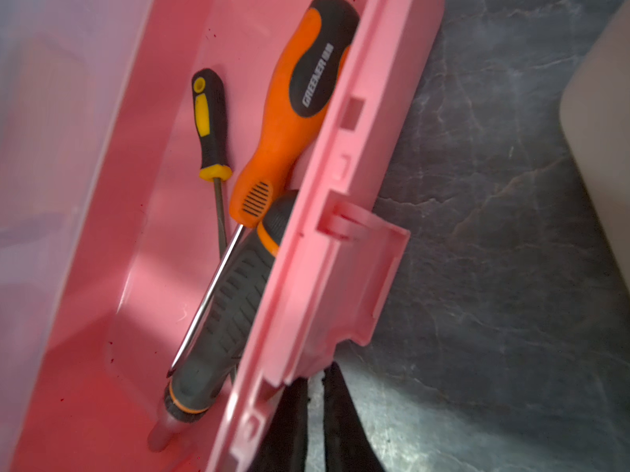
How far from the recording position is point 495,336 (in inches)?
4.07

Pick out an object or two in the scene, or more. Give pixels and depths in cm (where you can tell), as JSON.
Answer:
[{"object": "orange screwdriver", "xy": [300, 102], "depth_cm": 10.9}, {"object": "outward-hanging latch", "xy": [358, 286]}]

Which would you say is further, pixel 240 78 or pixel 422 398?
pixel 240 78

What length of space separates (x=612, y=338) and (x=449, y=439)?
0.07m

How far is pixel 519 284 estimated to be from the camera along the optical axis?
0.10 metres

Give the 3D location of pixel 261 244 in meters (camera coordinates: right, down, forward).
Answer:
(-0.022, 0.003, 0.107)

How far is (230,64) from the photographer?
14.5 cm

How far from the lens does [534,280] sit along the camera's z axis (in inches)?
3.92

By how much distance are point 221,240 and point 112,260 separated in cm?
8.0

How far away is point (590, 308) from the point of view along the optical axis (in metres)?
0.09

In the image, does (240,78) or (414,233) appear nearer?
(414,233)

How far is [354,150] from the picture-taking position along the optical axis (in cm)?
6.6

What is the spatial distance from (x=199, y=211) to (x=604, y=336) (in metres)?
0.18

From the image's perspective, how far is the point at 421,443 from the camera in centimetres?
11.1

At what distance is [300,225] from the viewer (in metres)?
0.07

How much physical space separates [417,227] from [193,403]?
4.91 inches

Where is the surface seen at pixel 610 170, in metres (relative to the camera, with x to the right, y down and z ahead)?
(0.102, -0.021, 0.093)
